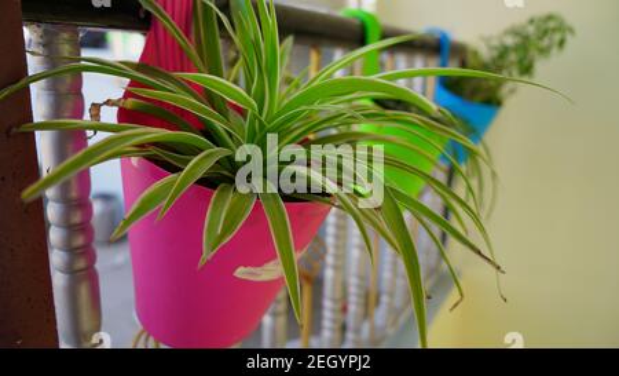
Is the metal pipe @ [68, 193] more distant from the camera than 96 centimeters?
no

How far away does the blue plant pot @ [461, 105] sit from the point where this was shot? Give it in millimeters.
That's 1048 millimeters.

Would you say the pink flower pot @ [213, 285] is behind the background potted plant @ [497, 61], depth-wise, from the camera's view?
no

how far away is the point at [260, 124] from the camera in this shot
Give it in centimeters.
Around 50.2 centimeters.

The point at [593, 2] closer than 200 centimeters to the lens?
yes

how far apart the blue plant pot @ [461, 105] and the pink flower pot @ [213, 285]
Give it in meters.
roughly 0.659 meters

